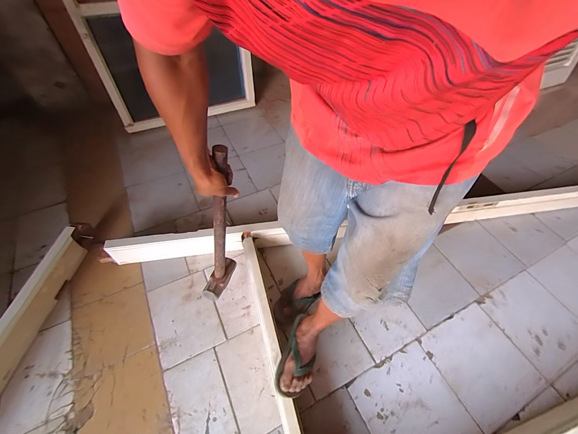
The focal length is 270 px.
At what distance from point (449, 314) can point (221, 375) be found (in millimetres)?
867

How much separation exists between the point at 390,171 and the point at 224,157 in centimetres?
34.5

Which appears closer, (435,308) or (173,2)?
(173,2)

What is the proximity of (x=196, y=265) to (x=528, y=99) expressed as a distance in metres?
1.087

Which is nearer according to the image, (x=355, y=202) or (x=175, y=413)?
(x=355, y=202)

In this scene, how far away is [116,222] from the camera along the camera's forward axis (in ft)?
4.076

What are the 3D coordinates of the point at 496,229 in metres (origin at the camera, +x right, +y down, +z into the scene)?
(0.971, 0.058, 1.245)

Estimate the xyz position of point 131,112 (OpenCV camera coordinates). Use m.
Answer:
(-0.896, -0.594, 1.517)

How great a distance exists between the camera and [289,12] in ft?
0.635

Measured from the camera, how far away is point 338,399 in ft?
2.822

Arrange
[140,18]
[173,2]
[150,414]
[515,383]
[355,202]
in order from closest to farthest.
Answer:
[173,2] < [140,18] < [355,202] < [150,414] < [515,383]

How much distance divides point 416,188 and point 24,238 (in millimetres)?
1455

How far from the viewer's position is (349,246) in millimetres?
536

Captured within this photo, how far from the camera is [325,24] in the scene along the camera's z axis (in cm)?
19.4

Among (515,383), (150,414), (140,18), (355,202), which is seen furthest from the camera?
(515,383)

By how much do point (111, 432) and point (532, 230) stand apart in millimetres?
1885

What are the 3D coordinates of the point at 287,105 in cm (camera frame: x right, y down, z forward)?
(-0.8, -79.6, 190.5)

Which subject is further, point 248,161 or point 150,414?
point 248,161

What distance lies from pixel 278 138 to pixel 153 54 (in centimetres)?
143.7

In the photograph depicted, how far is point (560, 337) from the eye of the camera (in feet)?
3.262

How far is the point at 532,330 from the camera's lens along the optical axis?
101.6 centimetres

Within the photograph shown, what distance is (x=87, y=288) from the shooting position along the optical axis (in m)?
1.027

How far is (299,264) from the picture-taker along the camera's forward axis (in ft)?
3.640
